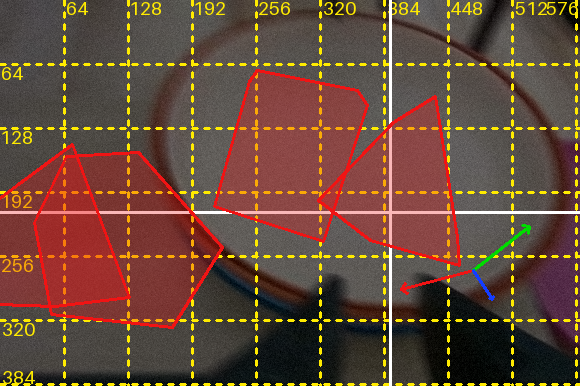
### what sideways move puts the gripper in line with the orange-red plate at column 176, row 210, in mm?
The side-to-side move that centers the gripper on the orange-red plate at column 176, row 210 is 78 millimetres left.

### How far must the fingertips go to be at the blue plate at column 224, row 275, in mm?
Right now, the blue plate at column 224, row 275 is 78 millimetres from the gripper tips.

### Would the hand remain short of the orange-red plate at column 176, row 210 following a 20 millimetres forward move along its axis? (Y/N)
Y

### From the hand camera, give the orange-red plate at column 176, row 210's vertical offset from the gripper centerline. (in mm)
Aligning the fingers with the orange-red plate at column 176, row 210, as seen in the wrist camera, takes a vertical move of 5 millimetres up.

